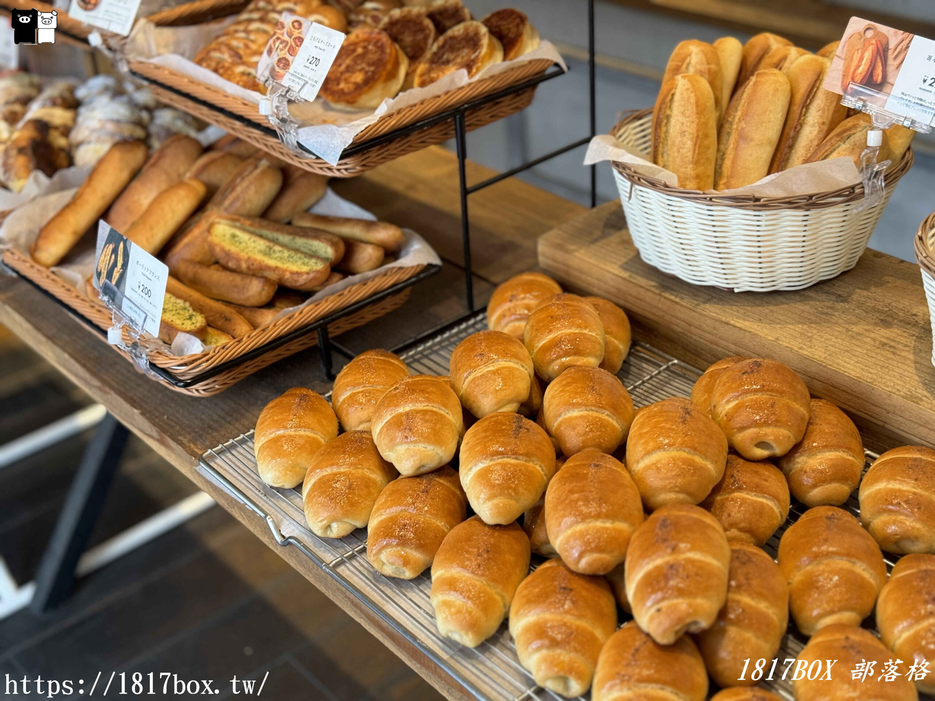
(1) So which is further, the golden brown bread roll @ column 677, row 571 or the baguette @ column 289, row 236?
Solution: the baguette
(2) camera to the brown wicker basket @ column 364, row 160 distance pls
Solution: 1.107 meters
(3) How far does the brown wicker basket @ column 364, row 160 sit from the price tag @ column 130, row 279?
Solution: 0.219 meters
(4) Based on this photo, what's the distance between the baguette @ column 289, row 236 and the white wicker basket @ column 741, row 228?
Solution: 0.419 meters
(5) Guess how far the price tag @ column 130, row 279 is from the lens.
Solution: 1.083 meters
